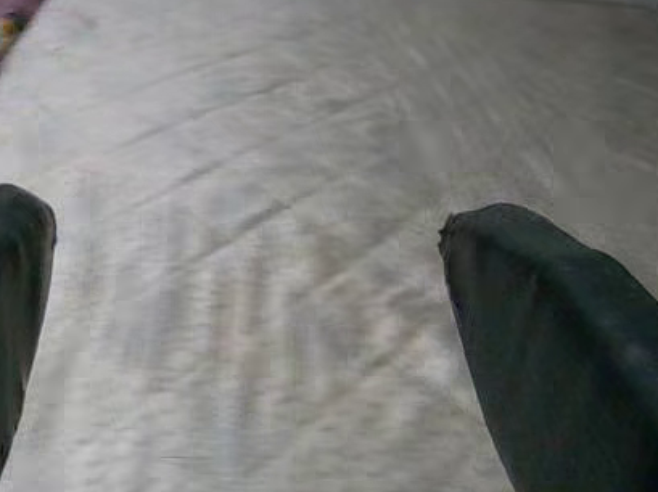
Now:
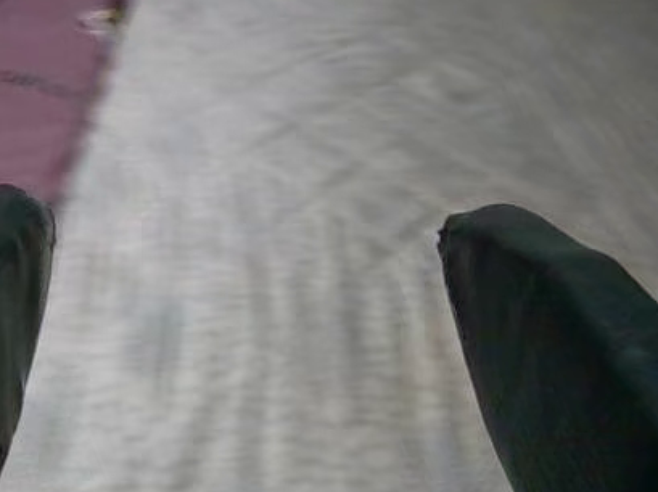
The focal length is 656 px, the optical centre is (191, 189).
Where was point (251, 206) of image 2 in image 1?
[103, 199]
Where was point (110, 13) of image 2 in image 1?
[4, 25]
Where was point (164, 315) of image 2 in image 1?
out of view
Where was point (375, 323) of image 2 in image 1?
[198, 304]
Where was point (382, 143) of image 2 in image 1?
[245, 145]
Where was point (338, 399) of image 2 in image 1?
[145, 370]
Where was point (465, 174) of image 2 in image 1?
[320, 173]
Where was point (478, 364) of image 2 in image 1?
on the gripper
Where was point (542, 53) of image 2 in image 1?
[423, 68]
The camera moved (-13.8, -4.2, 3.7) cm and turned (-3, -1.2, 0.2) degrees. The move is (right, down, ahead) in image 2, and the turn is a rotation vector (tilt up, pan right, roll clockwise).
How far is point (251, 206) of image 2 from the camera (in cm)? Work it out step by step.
In image 1: (103, 199)
Lens distortion: small
Without the rotation = (103, 199) rotated by (3, 1.2, -0.2) degrees = (117, 165)
Shift in x = 117 − 251 = -134 px
Pixels from centre = 117 − 191 = -74 px
Depth = (focal length × move right − pixels from centre × move ahead) / shift = (656 × (-13.8) − (-74) × 3.7) / (-134) = (-9052.8 − (-273.8)) / (-134) = -8779 / (-134) = 65.5 cm
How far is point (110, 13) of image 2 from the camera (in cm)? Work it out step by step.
In image 1: (4, 25)
Lens distortion: small
Without the rotation = (4, 25) rotated by (3, 1.2, -0.2) degrees = (16, -10)
Shift in x = 16 − 110 = -94 px
Pixels from centre = 16 − 191 = -175 px
Depth = (focal length × move right − pixels from centre × move ahead) / shift = (656 × (-13.8) − (-175) × 3.7) / (-94) = (-9052.8 − (-647.5)) / (-94) = -8405.3 / (-94) = 89.4 cm
